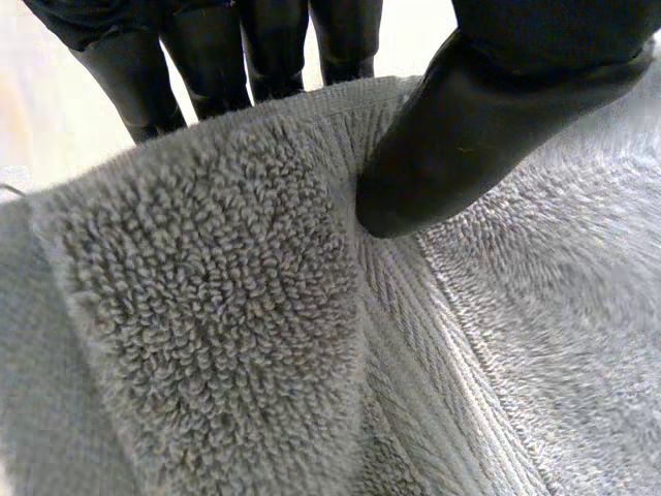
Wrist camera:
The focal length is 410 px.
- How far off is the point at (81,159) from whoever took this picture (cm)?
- 45.1 centimetres.
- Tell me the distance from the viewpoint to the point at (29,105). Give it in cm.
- 43.9 centimetres.
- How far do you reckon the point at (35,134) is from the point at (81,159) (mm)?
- 50 millimetres.
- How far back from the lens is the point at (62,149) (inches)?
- 17.6 inches.
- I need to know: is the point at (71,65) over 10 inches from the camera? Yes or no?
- Yes.
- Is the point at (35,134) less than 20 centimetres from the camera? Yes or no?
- No.
